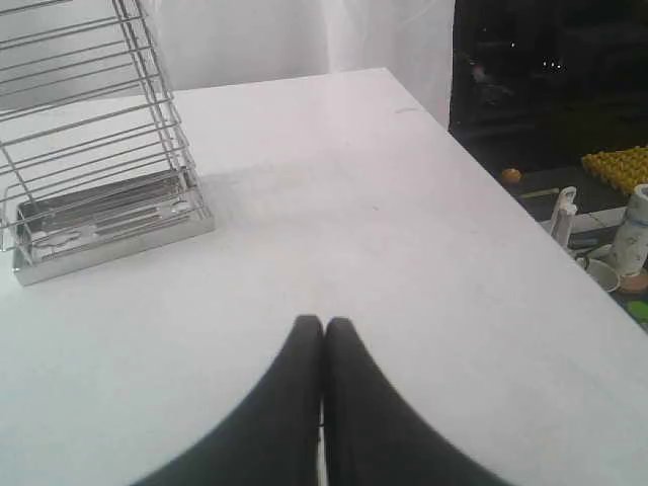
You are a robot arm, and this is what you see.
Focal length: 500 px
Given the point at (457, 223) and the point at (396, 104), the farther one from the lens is the point at (396, 104).
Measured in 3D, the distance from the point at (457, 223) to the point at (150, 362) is 25.2 centimeters.
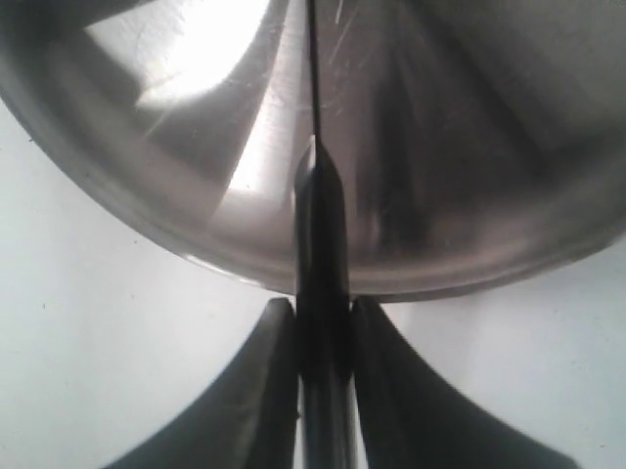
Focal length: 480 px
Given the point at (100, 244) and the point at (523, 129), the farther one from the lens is the point at (100, 244).
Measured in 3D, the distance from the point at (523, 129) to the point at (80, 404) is 24.9 centimeters.
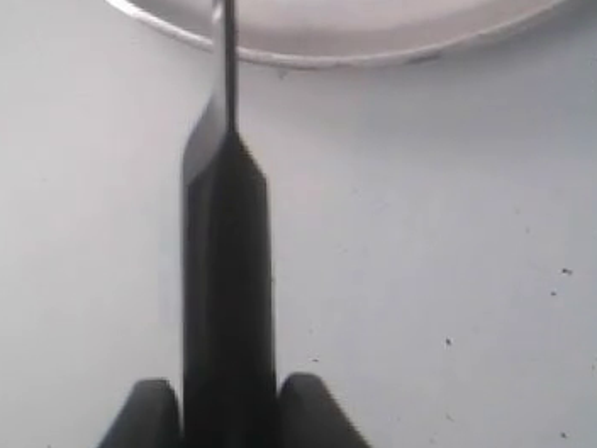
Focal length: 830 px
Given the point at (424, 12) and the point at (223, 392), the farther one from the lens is the point at (424, 12).
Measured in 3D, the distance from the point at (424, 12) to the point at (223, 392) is 16.3 centimeters.
